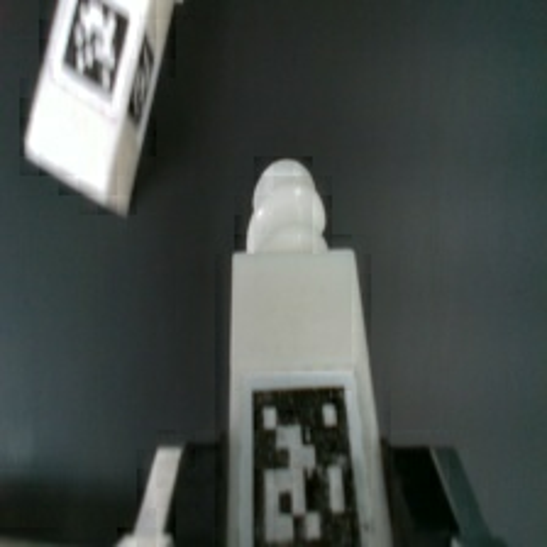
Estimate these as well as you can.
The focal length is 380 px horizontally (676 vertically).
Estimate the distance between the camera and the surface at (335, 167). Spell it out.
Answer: one hundred eighty-five millimetres
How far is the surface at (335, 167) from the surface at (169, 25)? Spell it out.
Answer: eighty-five millimetres
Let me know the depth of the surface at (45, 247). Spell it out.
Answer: one hundred sixty-nine millimetres
